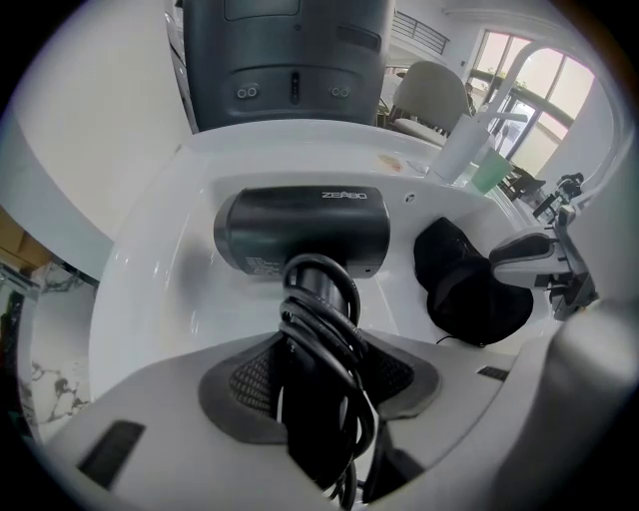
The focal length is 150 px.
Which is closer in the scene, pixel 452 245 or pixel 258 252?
pixel 258 252

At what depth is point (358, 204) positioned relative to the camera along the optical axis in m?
0.103

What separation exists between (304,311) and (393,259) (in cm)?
25.8

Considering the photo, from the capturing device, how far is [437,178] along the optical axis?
20.1 centimetres

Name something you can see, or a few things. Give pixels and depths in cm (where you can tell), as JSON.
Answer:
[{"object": "barrel", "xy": [306, 232], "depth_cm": 10.2}, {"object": "dark machine", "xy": [285, 60]}]

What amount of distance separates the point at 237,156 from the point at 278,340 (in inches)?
8.49

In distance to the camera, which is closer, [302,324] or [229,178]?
[302,324]

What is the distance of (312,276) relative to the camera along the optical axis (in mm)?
100

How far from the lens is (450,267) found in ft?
0.682

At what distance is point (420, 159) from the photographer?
218 millimetres

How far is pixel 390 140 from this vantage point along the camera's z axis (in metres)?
0.205

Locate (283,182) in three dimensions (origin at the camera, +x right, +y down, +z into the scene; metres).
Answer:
(-0.042, -0.086, 0.163)

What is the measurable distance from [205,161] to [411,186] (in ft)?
0.971

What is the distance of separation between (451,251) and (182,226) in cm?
38.6

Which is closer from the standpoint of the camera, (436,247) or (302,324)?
(302,324)

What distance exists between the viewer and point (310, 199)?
0.347ft

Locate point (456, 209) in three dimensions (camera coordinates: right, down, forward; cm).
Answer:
(28.2, -9.6, 23.8)

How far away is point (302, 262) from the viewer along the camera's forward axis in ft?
0.337
